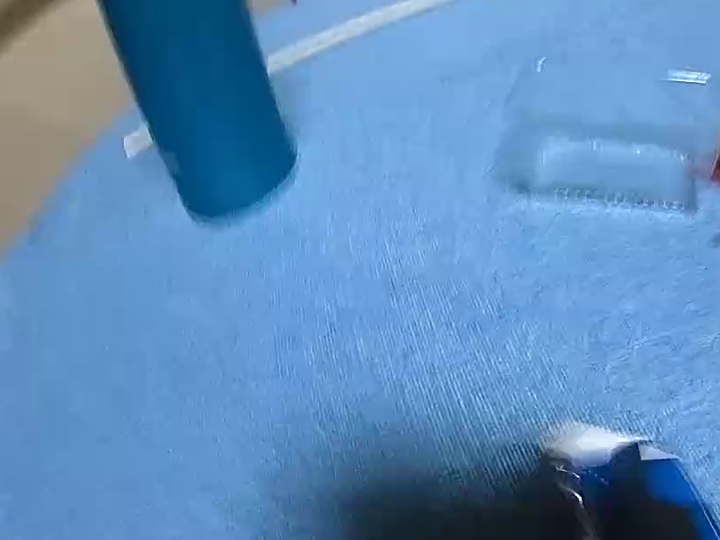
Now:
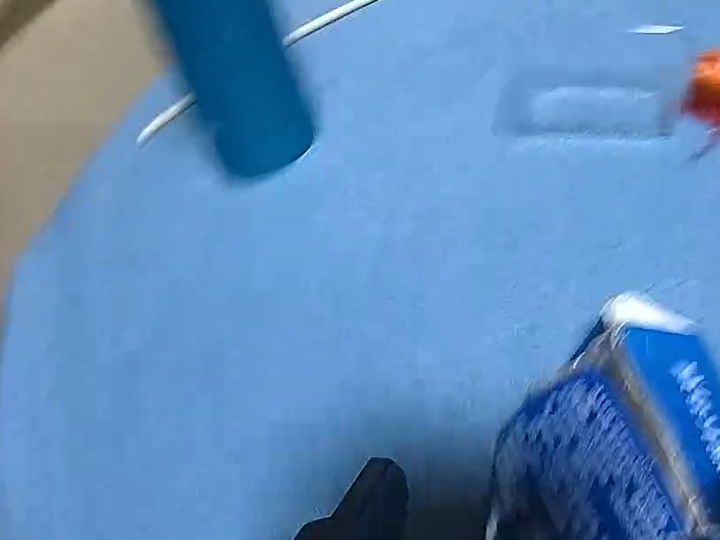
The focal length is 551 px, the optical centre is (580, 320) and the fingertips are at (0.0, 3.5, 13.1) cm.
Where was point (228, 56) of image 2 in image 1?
[194, 80]
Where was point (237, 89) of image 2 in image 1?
[201, 117]
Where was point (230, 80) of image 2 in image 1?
[194, 106]
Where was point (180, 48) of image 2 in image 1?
[131, 70]
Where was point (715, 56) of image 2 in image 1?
out of view
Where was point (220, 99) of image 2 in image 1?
[180, 128]
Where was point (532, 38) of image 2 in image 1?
[545, 79]
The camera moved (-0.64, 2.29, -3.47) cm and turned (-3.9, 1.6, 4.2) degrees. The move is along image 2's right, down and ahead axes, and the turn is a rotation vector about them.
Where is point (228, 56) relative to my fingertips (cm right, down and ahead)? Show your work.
Same point in image 1: (194, 80)
Lens distortion: too large to triangulate
Depth ≈ 18.3 cm
Right of the camera ≈ -15.4 cm
Down from the camera ≈ -11.5 cm
Offset = (right, down, depth) − fingertips = (-15.4, -11.5, 18.3) − (0.0, 3.5, 13.1) = (-15.4, -15.0, 5.2) cm
Would the fingertips close on that exact spot? no
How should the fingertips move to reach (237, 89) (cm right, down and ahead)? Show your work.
Same point in image 1: (201, 117)
Lens distortion: too large to triangulate
Depth ≈ 19.6 cm
Right of the camera ≈ -15.4 cm
Down from the camera ≈ -10.4 cm
Offset = (right, down, depth) − fingertips = (-15.4, -10.4, 19.6) − (0.0, 3.5, 13.1) = (-15.4, -13.9, 6.5) cm
Would the fingertips close on that exact spot? no
